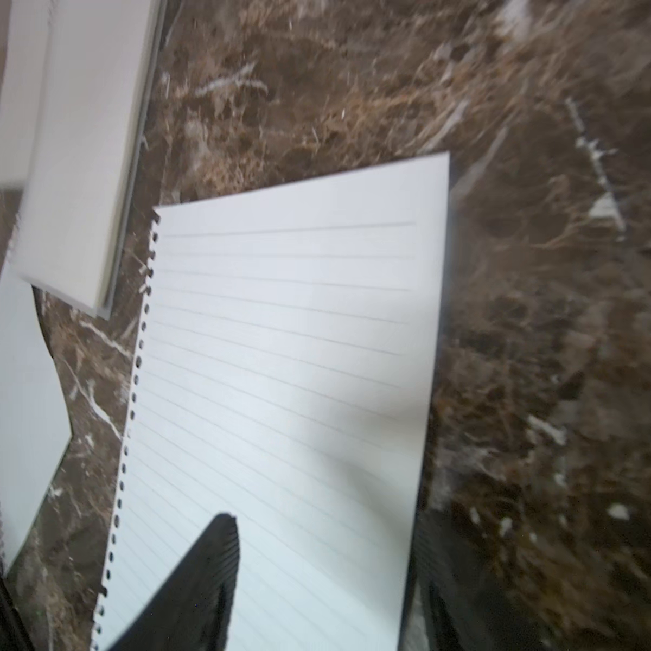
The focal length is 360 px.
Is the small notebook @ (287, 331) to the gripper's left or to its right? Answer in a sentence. I'd say left.
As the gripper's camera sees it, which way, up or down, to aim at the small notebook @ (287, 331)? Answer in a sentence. That's a move up.
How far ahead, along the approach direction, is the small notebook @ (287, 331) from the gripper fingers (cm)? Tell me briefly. Approx. 6.1 cm.
